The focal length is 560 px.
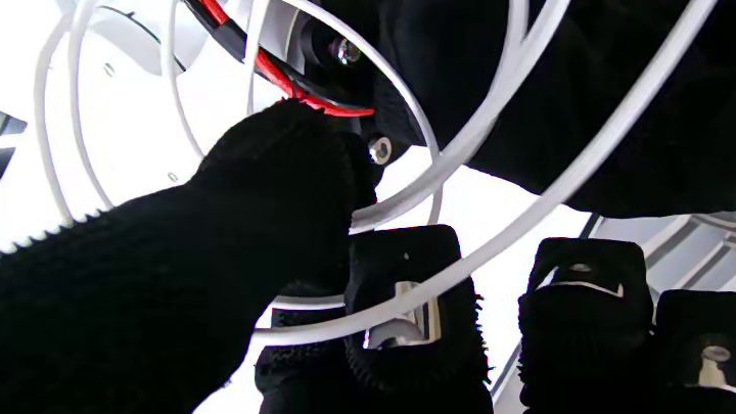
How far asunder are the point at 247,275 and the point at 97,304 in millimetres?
17

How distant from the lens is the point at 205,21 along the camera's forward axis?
185 mm

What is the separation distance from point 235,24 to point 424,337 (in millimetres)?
130

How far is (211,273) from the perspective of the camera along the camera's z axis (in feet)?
0.222

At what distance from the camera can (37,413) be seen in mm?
54

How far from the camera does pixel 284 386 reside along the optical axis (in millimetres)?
110

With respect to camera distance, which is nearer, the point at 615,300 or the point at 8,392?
the point at 8,392

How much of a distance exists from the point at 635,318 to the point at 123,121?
205 mm

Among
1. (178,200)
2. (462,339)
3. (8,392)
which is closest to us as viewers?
(8,392)

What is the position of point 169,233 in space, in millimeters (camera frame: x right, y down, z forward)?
(-22, 3, 68)

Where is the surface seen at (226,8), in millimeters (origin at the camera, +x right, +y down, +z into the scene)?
(-45, -64, 192)

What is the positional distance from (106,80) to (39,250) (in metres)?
0.176

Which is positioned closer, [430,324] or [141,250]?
[141,250]

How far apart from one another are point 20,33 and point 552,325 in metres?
0.233

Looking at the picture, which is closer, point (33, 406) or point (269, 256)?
point (33, 406)

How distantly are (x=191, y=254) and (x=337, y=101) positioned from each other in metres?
0.115

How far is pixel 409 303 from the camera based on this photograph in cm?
9.7

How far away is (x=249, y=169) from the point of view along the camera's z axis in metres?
0.083

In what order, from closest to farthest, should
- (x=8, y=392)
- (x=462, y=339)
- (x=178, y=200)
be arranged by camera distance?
(x=8, y=392) < (x=178, y=200) < (x=462, y=339)

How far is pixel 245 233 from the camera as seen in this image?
73 millimetres

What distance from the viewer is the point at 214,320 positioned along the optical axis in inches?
2.62

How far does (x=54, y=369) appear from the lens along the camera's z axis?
0.056 m

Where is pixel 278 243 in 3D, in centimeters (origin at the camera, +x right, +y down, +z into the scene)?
(-1.1, 0.5, 7.7)
